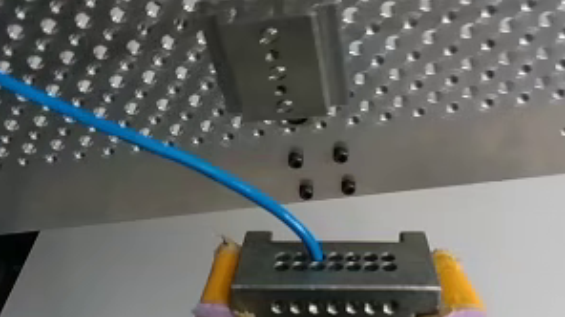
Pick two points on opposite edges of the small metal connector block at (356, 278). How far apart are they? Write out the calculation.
Real span ~ 4.0 cm
Endpoints: (235, 278), (436, 278)
Span in the image = 436 - 235 = 201 px
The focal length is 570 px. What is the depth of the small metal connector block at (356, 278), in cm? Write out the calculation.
Depth = focal length * real span / span in the image = 570 * 4.0 / 201 = 11.3 cm
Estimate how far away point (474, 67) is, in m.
0.322
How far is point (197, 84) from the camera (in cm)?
33.4
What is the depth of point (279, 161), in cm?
37.6
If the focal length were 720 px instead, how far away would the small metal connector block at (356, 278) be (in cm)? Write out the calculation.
Depth = focal length * real span / span in the image = 720 * 4.0 / 201 = 14.3 cm
